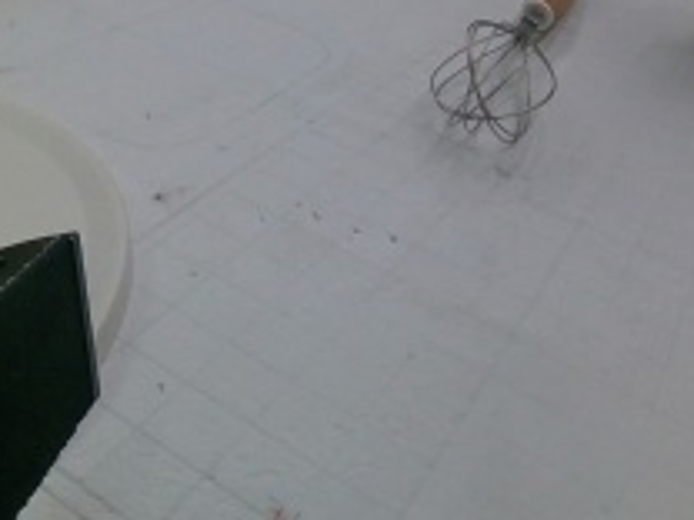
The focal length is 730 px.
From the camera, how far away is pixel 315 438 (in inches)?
8.00

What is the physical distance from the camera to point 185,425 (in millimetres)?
201

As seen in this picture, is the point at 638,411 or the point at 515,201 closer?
the point at 638,411

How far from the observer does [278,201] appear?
11.07 inches

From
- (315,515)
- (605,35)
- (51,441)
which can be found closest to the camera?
(51,441)

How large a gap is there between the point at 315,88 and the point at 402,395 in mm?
187

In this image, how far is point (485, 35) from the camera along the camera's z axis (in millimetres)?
432

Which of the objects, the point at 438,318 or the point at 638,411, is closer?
the point at 638,411

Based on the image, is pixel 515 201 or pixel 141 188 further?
pixel 515 201

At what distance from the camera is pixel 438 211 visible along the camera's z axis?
0.291 m

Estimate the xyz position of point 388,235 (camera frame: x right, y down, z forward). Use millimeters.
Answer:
(16, -10, 275)

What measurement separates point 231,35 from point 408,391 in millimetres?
244

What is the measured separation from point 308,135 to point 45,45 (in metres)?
0.142

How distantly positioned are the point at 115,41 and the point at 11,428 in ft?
1.063

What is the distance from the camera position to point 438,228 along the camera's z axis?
0.282 meters

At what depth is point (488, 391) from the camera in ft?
0.735

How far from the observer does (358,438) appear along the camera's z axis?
8.07 inches

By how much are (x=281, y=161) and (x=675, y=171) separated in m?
0.188

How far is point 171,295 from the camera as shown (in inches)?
9.34

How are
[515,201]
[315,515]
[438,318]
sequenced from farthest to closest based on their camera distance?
[515,201]
[438,318]
[315,515]

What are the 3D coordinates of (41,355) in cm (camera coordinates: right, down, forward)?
(-3.4, 1.1, 8.3)

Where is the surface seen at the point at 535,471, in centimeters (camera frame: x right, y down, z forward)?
(5.3, 5.9, 20.4)

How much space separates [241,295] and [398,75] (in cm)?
18.4
